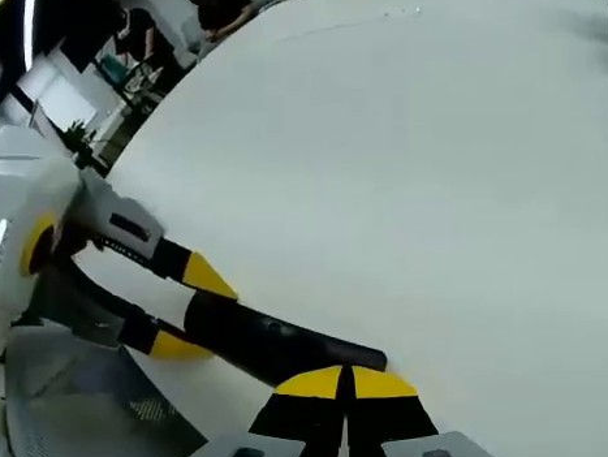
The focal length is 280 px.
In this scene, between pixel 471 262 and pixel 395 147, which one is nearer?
pixel 471 262

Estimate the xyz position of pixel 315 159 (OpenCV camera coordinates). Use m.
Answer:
(0.009, -0.059, 0.232)

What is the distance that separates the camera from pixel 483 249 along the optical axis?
132 millimetres

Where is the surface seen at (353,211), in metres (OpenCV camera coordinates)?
(0.034, -0.012, 0.187)

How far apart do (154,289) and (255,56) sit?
19.10 inches

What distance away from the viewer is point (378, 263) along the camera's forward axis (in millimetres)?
160

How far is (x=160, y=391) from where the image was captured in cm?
19.0

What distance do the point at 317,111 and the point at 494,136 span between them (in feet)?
0.579

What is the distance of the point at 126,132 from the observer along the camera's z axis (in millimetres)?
1639

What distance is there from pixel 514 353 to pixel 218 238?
0.784ft

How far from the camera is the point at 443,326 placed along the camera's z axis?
124 mm

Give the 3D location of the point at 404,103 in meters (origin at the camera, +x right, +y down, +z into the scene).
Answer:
(0.087, -0.115, 0.219)

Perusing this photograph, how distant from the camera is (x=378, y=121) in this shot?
221 mm

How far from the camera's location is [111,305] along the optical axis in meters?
0.137

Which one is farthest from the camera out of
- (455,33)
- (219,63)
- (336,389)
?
(219,63)

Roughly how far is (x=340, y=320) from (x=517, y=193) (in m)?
0.139

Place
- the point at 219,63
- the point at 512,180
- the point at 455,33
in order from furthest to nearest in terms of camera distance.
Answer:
the point at 219,63 > the point at 455,33 > the point at 512,180

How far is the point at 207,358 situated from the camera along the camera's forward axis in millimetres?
183

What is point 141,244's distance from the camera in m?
0.146

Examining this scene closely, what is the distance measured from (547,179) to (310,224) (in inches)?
6.82

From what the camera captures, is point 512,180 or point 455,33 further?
point 455,33

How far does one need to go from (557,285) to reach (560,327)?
0.078 ft
